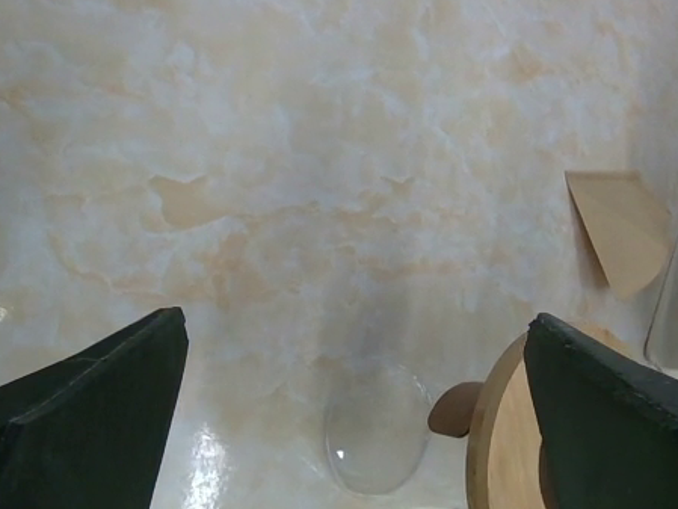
Tell me the distance from the viewpoint to the spot at <132, 345>. Round it.

12 centimetres

what is distance of the spot at <378, 499> to the camera
Round it.

37 centimetres

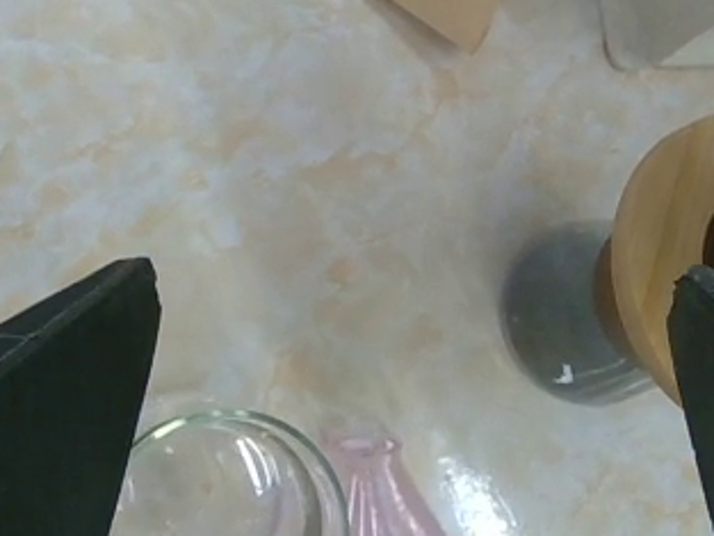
Tell me the distance from the viewpoint to the spot at <331, 62>. Round it.

43 centimetres

what is distance of the spot at <119, 42> to the camera
Round it.

41 centimetres

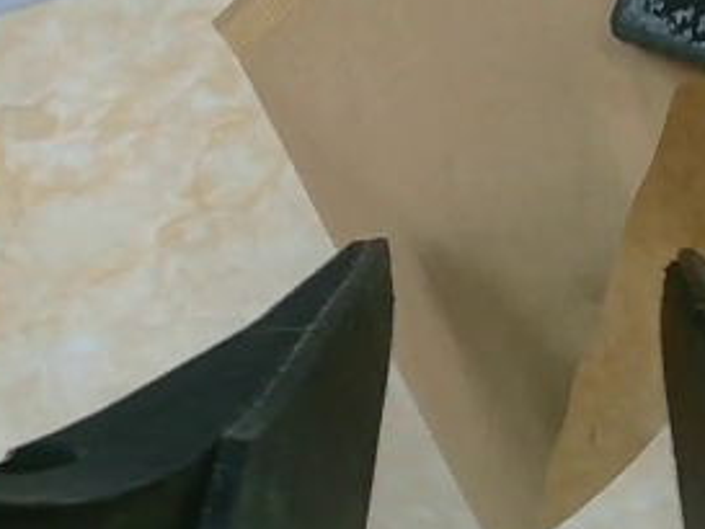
Tell me the distance from the viewpoint to the spot at <559, 282>. Round it.

14 centimetres

what is distance of the spot at <473, 99> to the camera
Round it.

14 centimetres

